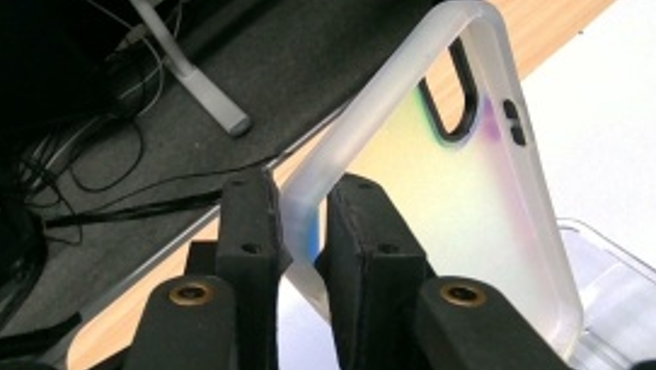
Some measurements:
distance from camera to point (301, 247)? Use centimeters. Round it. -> 10 cm
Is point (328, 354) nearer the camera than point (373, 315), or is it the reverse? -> Point (373, 315)
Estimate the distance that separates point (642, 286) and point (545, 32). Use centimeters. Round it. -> 20 cm
